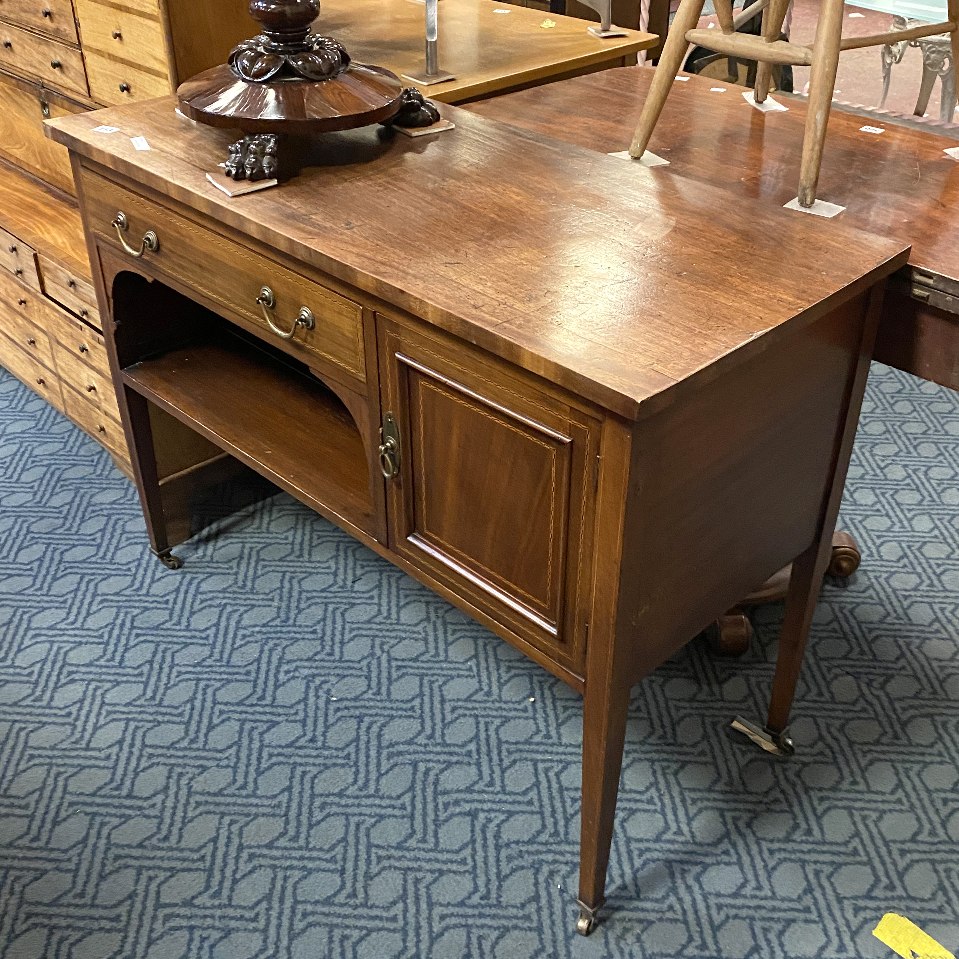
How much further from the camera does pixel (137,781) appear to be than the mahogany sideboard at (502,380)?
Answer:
56 cm
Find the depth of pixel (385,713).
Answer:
256 cm
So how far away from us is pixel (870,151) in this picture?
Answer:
244 cm
